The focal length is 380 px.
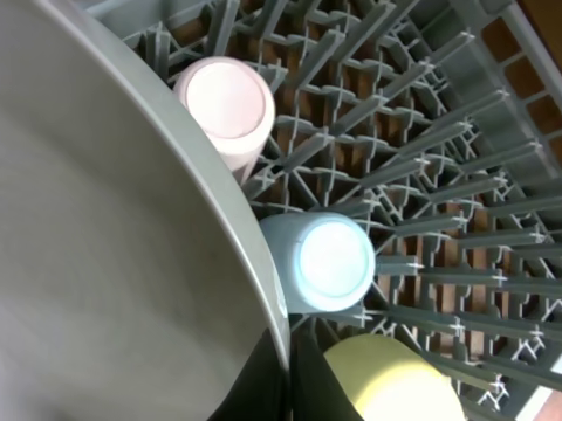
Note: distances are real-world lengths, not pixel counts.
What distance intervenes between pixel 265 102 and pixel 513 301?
339 millimetres

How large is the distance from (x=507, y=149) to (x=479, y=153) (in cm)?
3.7

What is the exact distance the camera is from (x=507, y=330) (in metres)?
0.304

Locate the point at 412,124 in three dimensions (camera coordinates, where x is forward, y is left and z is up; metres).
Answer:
(0.375, -0.131, 0.086)

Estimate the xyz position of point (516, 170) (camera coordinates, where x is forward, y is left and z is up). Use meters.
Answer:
(0.388, -0.245, 0.042)

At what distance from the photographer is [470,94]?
381mm

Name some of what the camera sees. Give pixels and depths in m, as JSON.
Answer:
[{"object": "pink cup", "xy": [225, 98], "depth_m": 0.213}, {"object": "yellow bowl", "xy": [389, 384], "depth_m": 0.236}, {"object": "light-blue cup", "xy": [330, 260], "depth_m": 0.219}]

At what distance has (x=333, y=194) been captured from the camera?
1.103 feet

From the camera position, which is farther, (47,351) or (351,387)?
(351,387)

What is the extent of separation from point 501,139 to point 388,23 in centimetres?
16.6

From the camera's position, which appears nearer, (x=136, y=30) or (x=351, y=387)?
(x=351, y=387)

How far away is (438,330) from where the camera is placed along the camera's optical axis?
0.916 ft

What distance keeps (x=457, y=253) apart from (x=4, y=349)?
1.187 ft

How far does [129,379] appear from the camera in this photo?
0.134 metres

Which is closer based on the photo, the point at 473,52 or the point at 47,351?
the point at 47,351

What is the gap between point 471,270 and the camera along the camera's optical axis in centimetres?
30.7

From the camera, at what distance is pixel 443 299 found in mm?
367

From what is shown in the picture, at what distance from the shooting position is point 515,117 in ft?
1.189
